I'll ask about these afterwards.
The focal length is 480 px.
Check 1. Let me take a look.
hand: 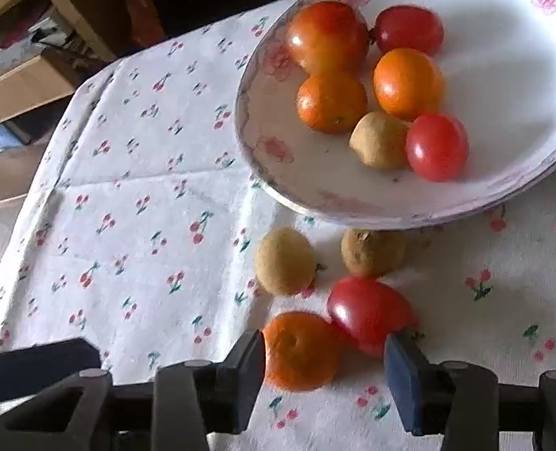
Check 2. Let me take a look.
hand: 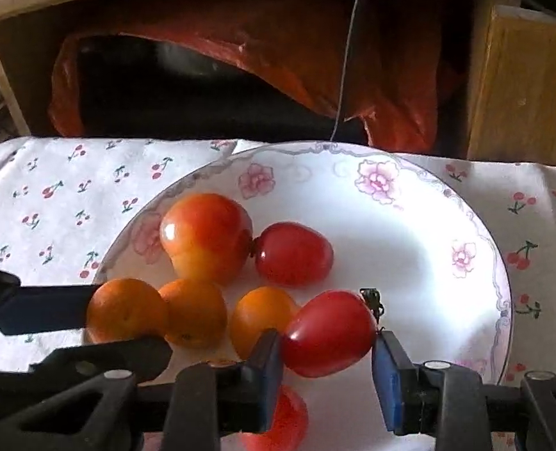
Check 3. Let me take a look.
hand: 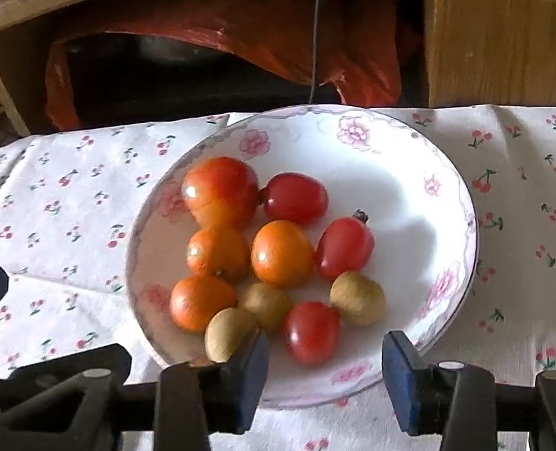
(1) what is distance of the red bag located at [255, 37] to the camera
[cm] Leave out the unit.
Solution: 37.7
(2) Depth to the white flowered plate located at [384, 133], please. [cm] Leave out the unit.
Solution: 26.3
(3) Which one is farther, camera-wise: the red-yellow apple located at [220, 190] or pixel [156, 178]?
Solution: pixel [156, 178]
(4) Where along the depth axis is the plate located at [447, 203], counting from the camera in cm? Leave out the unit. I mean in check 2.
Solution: 20.4
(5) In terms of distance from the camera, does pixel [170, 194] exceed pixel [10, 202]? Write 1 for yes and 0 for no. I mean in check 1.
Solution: 0
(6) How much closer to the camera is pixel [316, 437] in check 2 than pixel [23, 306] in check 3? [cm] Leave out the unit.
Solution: 11.6
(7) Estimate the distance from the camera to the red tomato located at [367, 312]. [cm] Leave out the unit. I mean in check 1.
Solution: 16.4
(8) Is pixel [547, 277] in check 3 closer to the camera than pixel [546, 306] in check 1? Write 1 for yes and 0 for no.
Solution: 0
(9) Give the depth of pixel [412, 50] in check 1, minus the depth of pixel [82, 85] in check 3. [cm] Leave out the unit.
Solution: -24.6
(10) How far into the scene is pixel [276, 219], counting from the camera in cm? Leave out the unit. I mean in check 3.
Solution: 25.2
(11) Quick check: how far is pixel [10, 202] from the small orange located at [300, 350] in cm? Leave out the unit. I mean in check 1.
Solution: 69.2
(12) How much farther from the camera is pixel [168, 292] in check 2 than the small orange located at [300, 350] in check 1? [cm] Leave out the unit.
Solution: 2.8
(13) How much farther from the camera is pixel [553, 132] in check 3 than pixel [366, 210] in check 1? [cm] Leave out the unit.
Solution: 8.5
